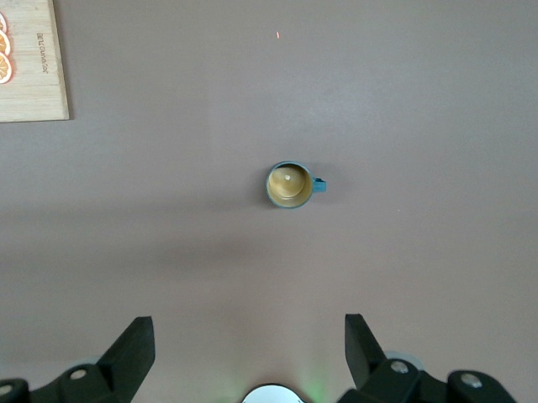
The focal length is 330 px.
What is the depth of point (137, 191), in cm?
66.2
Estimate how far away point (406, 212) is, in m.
0.66
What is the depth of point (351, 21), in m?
0.60
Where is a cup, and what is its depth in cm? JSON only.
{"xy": [290, 184], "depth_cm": 64.8}
